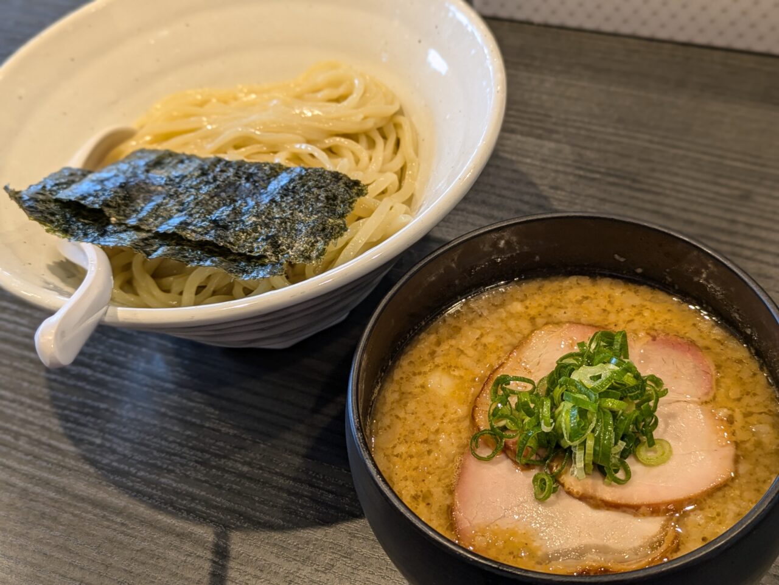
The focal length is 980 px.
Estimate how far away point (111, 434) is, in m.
0.385
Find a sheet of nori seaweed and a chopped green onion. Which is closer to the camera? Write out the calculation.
Sheet of nori seaweed: at (225, 201), depth ≈ 39.0 cm
Chopped green onion: at (578, 415), depth ≈ 30.0 cm
Depths: 30.0 < 39.0
Closer to the camera: chopped green onion
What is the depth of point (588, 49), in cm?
54.9
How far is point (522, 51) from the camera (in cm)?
55.6
